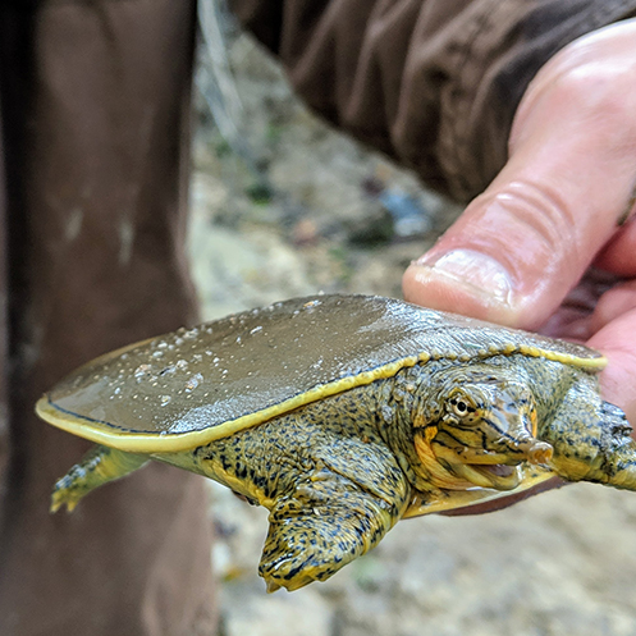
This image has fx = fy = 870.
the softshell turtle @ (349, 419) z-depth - 0.17m
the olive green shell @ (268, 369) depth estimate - 0.17m
